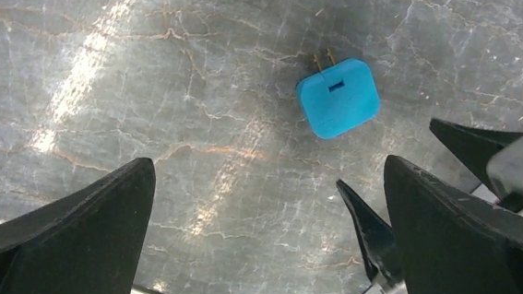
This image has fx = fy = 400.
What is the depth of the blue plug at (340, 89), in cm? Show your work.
Real span ~ 6.6 cm
Edges: (302, 107), (372, 75)
Span in the image = sqrt((372 - 302)**2 + (107 - 75)**2) = 77 px
Distance from the camera = focal length * real span / span in the image = 400 * 6.6 / 77 = 34.3 cm
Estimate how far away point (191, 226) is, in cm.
36.3
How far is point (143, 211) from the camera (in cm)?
13.6
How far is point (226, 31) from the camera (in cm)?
31.8
